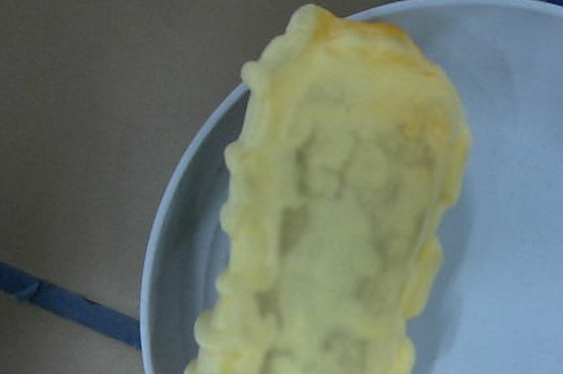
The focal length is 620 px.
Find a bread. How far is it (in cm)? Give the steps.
Position in the image: (336, 271)
Edge pixels: (231, 248), (430, 290)
Apparent size = √((430 − 231)² + (290 − 248)²) = 203 px
True size ≈ 5.8 cm
Distance from the camera = focal length × true size ÷ apparent size = 620 × 5.8 ÷ 203 = 17.7 cm
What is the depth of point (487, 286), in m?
0.212
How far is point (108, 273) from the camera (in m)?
0.227
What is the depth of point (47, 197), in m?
0.227
